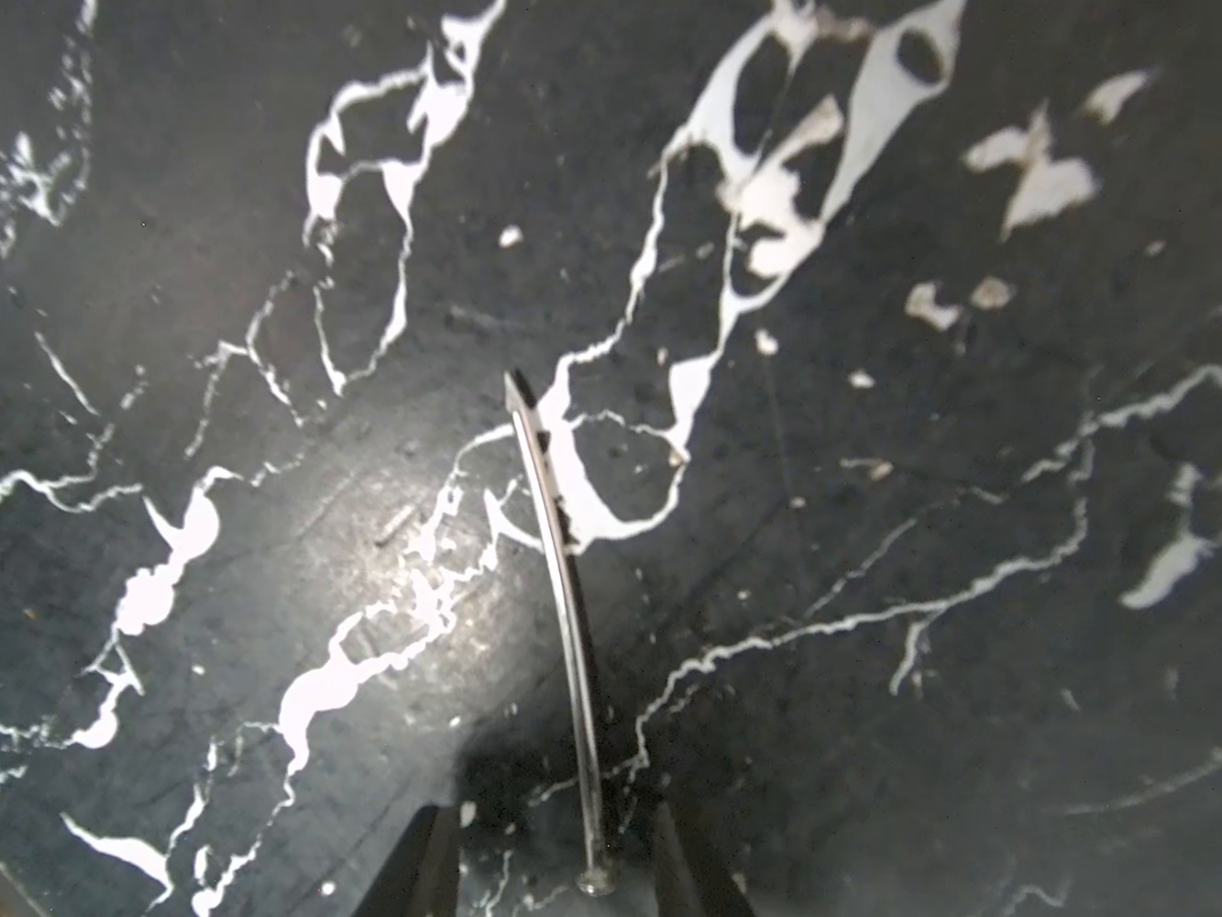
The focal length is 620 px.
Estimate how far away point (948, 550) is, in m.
0.087
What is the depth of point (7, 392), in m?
0.106
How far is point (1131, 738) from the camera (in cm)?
8.7
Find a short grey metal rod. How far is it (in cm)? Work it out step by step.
Location: (601, 868)
Edges: (528, 396), (602, 894)
Size in the image = sqrt((602 - 528)**2 + (894 - 396)**2) = 503 px
Physical size ~ 7.6 cm
Depth = focal length * physical size / size in the image = 620 * 7.6 / 503 = 9.4 cm
